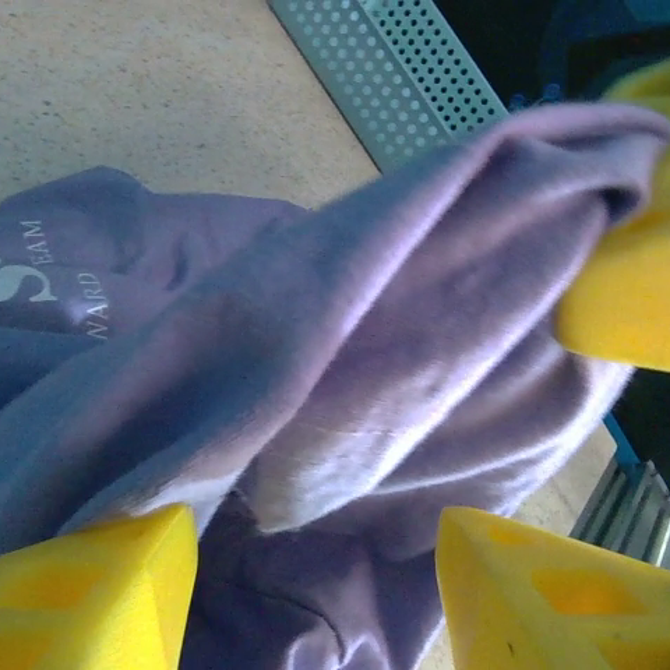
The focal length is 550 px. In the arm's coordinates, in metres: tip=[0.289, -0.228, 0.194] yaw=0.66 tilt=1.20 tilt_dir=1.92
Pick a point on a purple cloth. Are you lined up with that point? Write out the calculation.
Purple cloth: at (344, 370)
Going straight down, the gripper lands at: (24, 630)
Error right in the picture ≈ -0.008 m (as if seen from straight overhead; perspective puts the point's pixel right of the landing spot)
Error up in the picture ≈ 0.020 m
Picture right, in the arm's axes = (cos(yaw), sin(yaw)) = (cos(0.66), sin(0.66)) = (0.790, 0.613)
Picture up, in the arm's axes = (-sin(yaw), cos(yaw)) = (-0.613, 0.790)
Move = error right * picture right + error up * picture up = -0.008 * (0.790, 0.613) + 0.020 * (-0.613, 0.790) = (-0.019, 0.011) m
Goal = tip + move = (0.289, -0.228) + (-0.019, 0.011) = (0.270, -0.217) m
Distance to move = sqrt((-0.019)^2 + 0.011^2) = 0.022 m
Lined up (within 0.02 m)? 0.022 >= 0.02, so no
